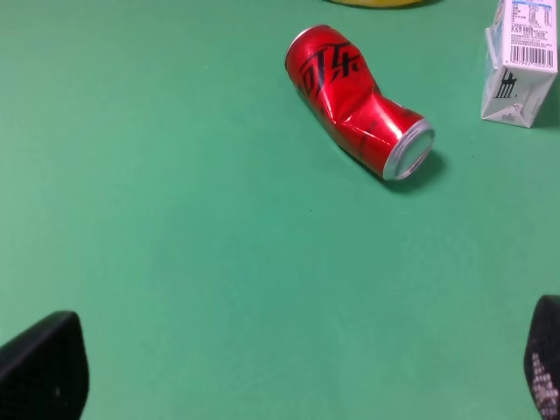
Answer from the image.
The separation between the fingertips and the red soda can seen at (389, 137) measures twenty-eight centimetres.
